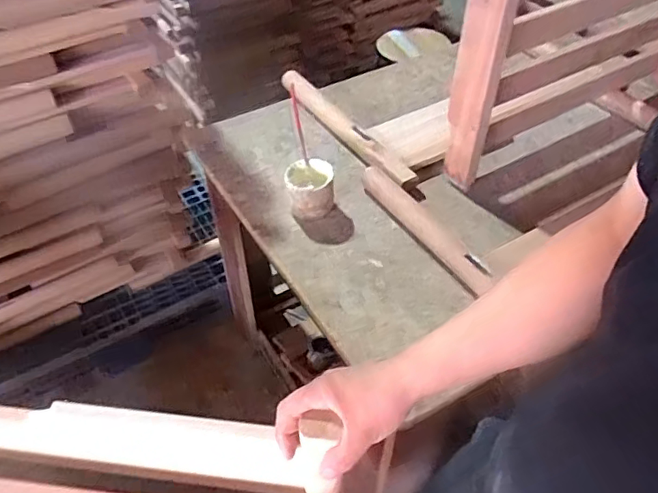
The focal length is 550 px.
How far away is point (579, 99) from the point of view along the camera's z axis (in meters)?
1.171

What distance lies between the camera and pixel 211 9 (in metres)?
1.832

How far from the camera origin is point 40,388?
142.2 cm

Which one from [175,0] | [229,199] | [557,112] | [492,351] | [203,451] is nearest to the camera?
[492,351]

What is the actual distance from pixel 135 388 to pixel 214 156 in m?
0.808

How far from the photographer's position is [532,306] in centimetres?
47.3

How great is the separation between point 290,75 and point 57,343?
0.947 m

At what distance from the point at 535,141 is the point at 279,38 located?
48.66 inches

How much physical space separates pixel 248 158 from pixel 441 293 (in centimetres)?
49.8

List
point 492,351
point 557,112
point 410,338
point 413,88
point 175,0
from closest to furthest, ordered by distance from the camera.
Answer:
point 492,351 → point 410,338 → point 557,112 → point 413,88 → point 175,0

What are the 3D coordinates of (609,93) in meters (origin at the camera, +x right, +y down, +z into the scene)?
(0.623, -0.340, 1.241)

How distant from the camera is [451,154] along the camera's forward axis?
1.018 m

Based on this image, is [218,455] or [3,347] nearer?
[218,455]

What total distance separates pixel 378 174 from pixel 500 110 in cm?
25.8

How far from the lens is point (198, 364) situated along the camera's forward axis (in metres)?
1.655

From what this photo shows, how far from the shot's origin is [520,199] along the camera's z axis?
1.068 m

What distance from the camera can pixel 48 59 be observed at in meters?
1.091

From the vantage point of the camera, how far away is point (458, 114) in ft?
3.187

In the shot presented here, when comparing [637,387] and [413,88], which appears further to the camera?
[413,88]

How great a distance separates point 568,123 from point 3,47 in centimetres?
119.3

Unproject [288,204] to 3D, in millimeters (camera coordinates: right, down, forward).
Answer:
(-76, -79, 1026)

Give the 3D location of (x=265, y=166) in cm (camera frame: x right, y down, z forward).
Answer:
(-13.0, -16.2, 111.0)
